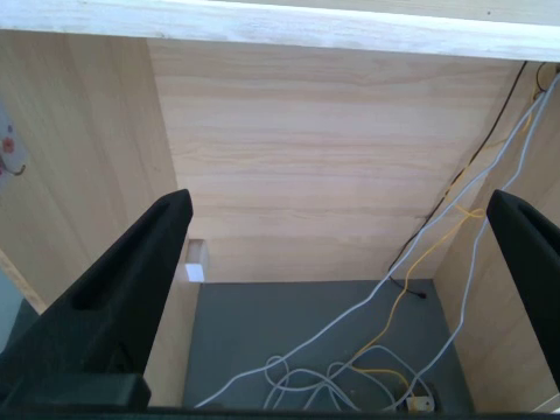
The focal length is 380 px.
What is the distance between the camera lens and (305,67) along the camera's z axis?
67.9cm

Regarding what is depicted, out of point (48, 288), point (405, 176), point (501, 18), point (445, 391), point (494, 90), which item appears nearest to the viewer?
point (501, 18)

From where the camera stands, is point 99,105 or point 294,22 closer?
point 294,22

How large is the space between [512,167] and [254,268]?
0.694 metres

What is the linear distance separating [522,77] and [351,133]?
33.3 cm

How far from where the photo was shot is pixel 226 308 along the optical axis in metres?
1.078

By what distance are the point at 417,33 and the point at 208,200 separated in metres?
0.729

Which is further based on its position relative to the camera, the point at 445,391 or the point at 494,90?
the point at 445,391

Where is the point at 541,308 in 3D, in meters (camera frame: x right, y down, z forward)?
(0.069, 0.026, 0.094)

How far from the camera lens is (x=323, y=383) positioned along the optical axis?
0.960 m

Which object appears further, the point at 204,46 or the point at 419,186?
the point at 419,186

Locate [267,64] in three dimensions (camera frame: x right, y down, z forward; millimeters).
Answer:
(-19, -248, 674)

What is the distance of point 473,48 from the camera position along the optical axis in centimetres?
20.2

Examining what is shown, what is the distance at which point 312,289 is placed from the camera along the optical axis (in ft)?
3.646

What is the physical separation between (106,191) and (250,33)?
358 mm

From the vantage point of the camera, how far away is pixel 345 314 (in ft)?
3.498

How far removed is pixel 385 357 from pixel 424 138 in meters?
0.588

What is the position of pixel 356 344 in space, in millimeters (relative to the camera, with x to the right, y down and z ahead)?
(209, 368, 1020)

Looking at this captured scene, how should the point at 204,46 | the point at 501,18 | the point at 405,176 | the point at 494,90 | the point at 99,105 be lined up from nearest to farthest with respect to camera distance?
the point at 501,18 < the point at 99,105 < the point at 204,46 < the point at 494,90 < the point at 405,176

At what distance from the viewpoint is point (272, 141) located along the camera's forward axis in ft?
2.571

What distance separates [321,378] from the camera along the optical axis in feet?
3.177

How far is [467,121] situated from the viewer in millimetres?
764

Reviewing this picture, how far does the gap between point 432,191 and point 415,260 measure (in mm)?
270
